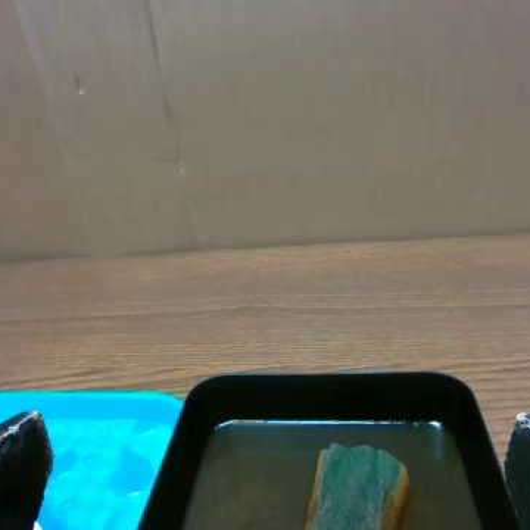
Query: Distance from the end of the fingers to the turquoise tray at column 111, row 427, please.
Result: Approx. 30.8 centimetres
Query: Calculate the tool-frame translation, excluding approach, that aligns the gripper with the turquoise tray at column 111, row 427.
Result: Left: 12.6 centimetres and down: 19.3 centimetres
